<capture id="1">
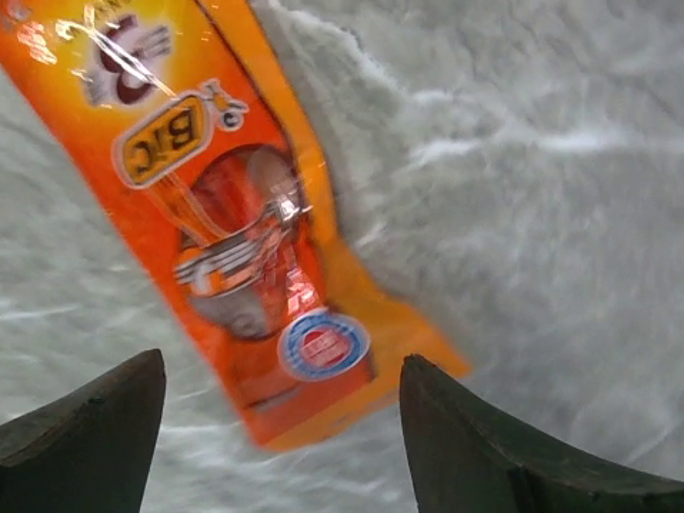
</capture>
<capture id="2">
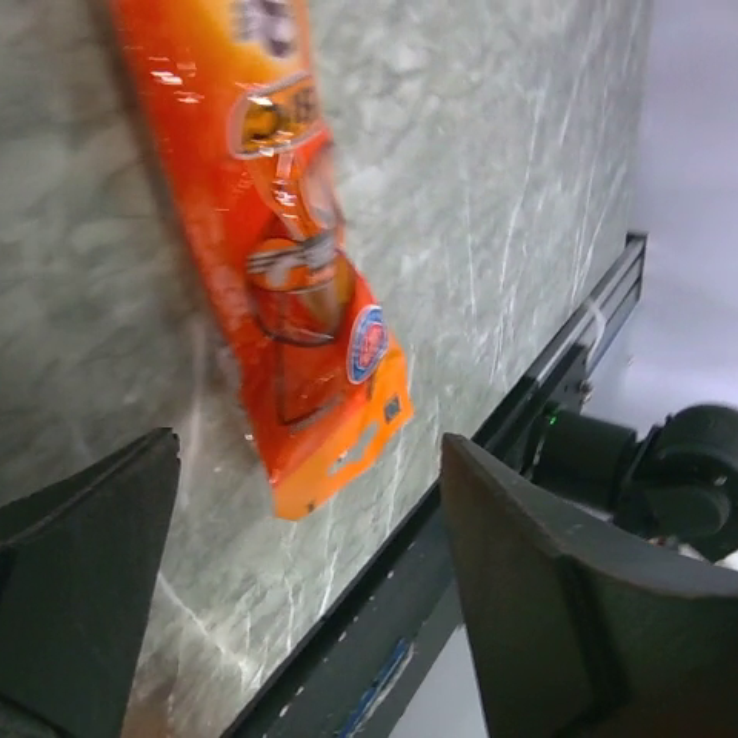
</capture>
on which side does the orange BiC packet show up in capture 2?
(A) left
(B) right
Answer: A
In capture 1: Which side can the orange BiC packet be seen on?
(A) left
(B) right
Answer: A
